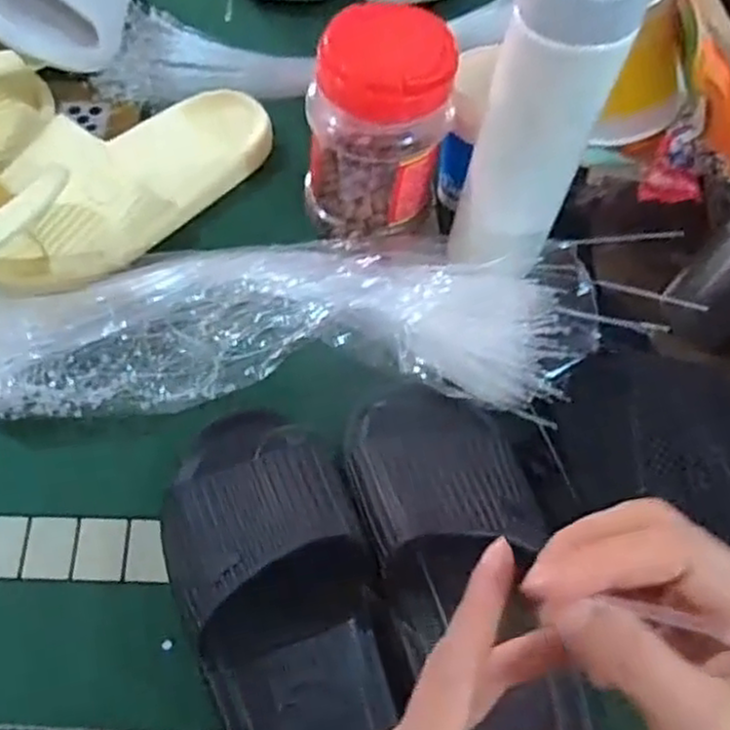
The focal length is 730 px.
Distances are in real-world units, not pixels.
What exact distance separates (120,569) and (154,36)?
49.8 cm

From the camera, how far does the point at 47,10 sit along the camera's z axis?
576 mm

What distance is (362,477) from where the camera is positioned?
40.2cm

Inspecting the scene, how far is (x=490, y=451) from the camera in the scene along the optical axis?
43.7 cm

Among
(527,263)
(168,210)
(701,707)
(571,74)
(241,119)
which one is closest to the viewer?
(701,707)

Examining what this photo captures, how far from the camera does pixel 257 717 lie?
1.153ft

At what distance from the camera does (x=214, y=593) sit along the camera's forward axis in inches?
13.94

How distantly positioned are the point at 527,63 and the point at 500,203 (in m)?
0.083

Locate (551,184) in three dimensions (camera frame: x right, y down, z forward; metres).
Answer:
(0.103, -0.102, 0.471)

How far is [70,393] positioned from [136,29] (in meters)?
0.391

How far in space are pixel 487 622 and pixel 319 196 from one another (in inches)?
15.23

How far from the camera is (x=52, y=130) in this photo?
539 millimetres

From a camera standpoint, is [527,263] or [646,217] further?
[646,217]

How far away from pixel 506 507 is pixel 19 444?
30.4 centimetres

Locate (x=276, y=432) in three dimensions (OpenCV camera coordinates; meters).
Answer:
(-0.059, 0.044, 0.448)

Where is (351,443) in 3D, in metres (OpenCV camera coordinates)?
(-0.012, 0.049, 0.428)

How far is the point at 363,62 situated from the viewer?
46.8 cm

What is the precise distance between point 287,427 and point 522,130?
0.713 ft

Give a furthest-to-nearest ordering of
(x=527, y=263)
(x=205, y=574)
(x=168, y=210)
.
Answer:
(x=168, y=210)
(x=527, y=263)
(x=205, y=574)

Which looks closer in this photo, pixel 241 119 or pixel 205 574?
pixel 205 574

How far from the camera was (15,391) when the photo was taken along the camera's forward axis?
1.426 ft

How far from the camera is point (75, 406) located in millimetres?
449

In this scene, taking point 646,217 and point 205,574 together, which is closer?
point 205,574
